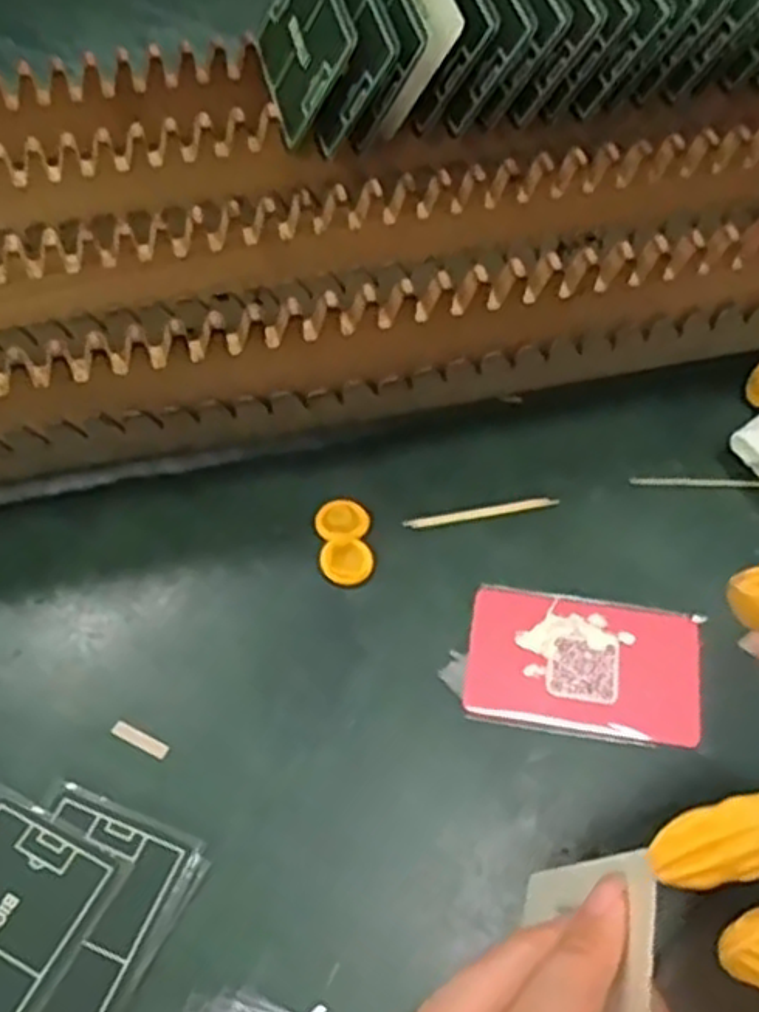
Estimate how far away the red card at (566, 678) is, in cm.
35.5
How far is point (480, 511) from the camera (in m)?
0.39
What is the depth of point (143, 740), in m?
0.34
